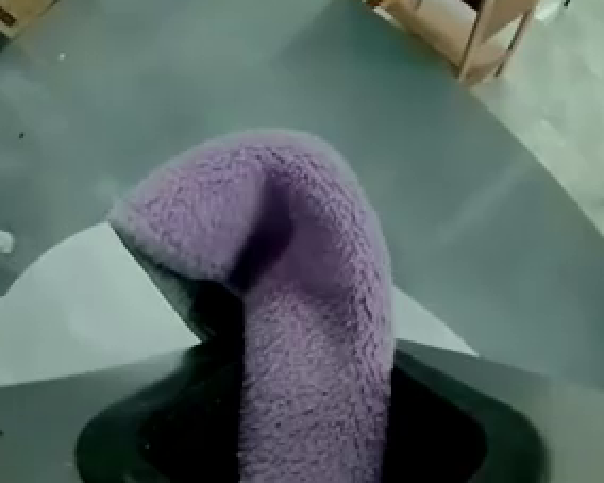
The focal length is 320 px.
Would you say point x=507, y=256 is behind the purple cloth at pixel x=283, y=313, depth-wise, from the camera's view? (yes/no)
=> Yes
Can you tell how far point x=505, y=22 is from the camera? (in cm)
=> Somewhere near 71.0 cm.
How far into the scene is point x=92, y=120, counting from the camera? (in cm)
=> Roughly 114.9 cm from the viewpoint.
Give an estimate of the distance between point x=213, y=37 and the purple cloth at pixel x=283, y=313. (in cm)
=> I get 132.9 cm.
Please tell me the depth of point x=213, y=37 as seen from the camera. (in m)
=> The camera is 1.076 m from point x=213, y=37.
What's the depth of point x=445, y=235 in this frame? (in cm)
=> It's roughly 79.3 cm from the lens.
